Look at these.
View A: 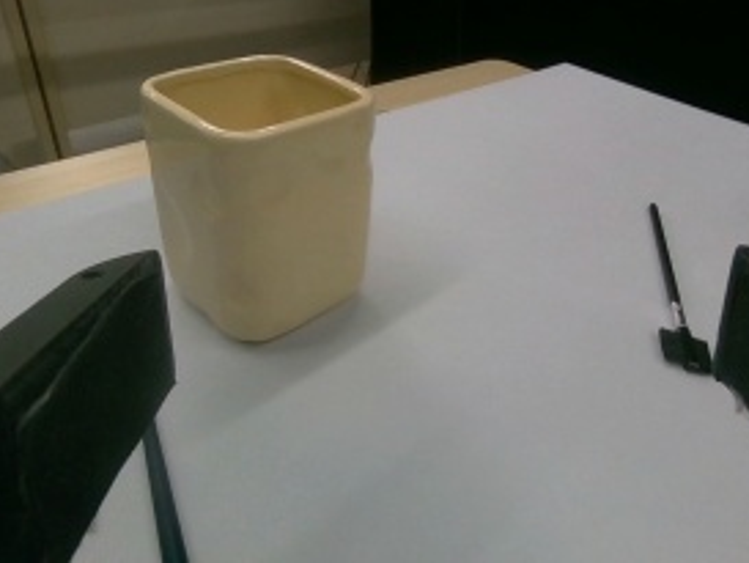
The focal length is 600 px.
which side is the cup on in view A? left
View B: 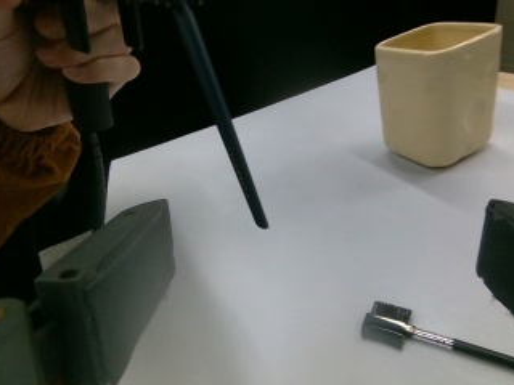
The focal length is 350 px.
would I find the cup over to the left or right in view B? right
